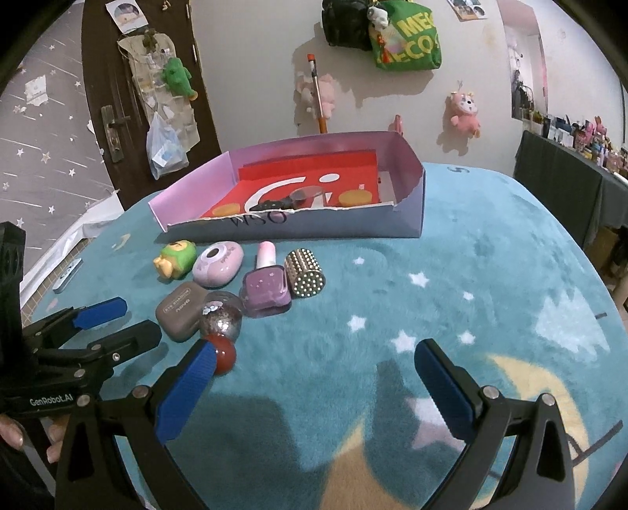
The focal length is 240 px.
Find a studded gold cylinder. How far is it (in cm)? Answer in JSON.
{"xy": [305, 273], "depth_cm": 17.0}
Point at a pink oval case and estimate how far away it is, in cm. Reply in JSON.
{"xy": [218, 262], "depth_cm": 19.7}
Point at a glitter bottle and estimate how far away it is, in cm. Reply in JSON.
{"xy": [221, 316], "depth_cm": 14.6}
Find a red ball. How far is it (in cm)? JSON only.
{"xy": [224, 355], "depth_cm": 13.1}
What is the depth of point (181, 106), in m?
0.855
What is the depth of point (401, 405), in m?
0.108
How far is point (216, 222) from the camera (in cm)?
23.1
